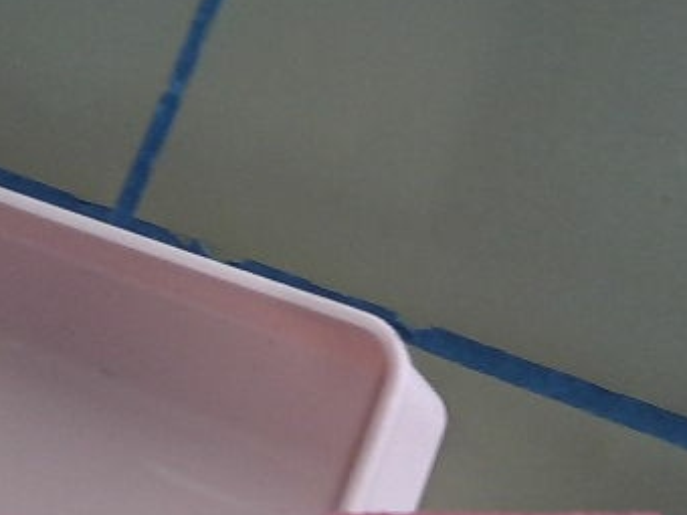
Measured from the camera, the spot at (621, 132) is 33.4 cm away.
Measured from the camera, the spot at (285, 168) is 37.4 cm away.
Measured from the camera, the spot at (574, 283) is 32.7 cm away.
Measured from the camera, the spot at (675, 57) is 33.4 cm away.
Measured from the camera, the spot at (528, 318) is 33.0 cm away.
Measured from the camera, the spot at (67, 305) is 38.2 cm away.
